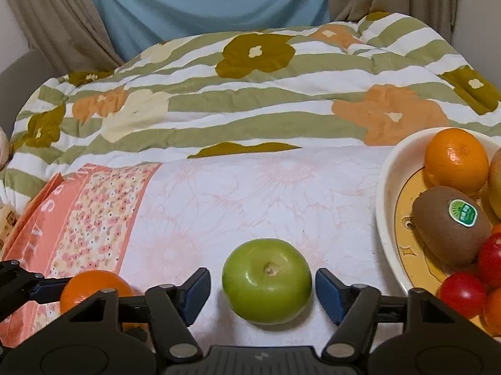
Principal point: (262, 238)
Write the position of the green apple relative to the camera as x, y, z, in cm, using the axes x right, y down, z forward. 0.4, 4.2, 13.6
